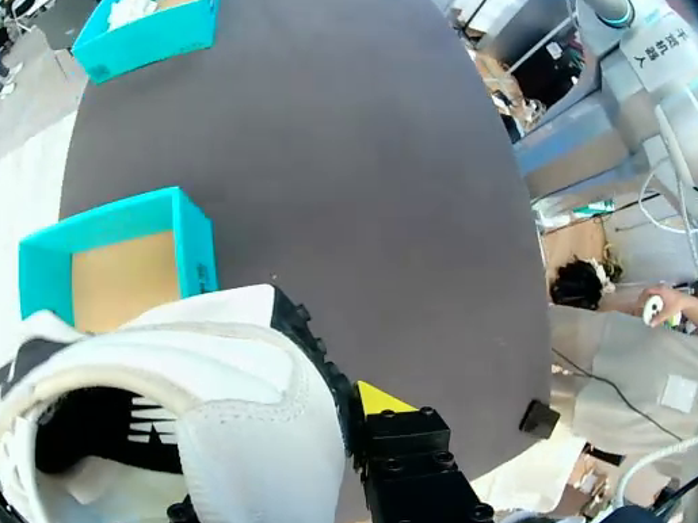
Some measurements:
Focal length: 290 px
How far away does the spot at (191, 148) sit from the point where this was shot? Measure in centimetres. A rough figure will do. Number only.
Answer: 40
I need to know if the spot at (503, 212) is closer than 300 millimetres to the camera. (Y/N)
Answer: N
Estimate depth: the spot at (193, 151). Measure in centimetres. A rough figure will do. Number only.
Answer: 40
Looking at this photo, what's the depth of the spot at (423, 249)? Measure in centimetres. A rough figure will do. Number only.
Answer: 47
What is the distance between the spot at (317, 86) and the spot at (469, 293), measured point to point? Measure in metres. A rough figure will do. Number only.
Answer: 0.47
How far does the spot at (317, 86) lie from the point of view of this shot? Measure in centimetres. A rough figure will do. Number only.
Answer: 47
